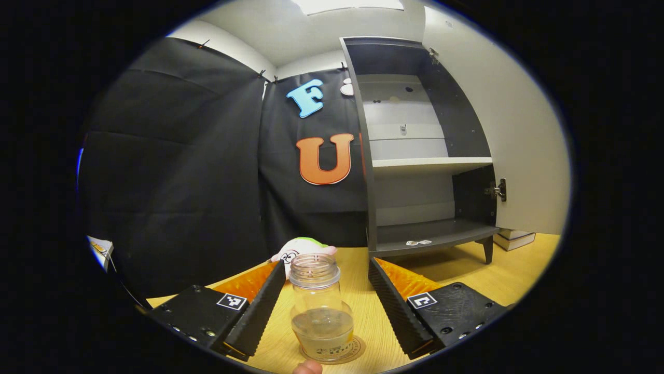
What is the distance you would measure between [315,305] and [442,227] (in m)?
0.441

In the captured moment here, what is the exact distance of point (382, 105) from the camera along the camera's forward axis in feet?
1.916

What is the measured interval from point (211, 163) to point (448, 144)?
40.21 inches

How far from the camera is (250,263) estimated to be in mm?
725

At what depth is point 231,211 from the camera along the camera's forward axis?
27.50 inches

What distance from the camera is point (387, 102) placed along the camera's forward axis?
1.909 feet

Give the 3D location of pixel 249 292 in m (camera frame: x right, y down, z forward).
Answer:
(-0.056, 0.083, 0.083)

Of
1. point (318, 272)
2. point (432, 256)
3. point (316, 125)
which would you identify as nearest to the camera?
point (318, 272)

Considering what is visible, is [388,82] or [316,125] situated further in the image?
[316,125]

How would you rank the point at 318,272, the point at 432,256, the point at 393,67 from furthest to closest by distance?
1. the point at 393,67
2. the point at 432,256
3. the point at 318,272

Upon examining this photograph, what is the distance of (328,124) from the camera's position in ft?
2.773

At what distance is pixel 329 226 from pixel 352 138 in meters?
0.502

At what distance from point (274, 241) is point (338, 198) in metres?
0.467

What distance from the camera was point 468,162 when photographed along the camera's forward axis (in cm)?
27.8

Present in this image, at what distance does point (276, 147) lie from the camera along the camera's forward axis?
872 mm

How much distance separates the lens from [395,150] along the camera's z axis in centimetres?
56.0

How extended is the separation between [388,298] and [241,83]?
4.007 ft

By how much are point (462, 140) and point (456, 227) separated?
316mm

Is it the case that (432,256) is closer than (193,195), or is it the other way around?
(432,256)

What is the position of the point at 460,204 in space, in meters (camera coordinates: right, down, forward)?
(0.454, 0.068, 0.444)

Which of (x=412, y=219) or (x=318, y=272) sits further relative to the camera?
(x=412, y=219)

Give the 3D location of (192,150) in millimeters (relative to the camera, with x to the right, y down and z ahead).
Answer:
(-640, -194, 554)

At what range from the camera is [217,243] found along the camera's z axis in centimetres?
60.8
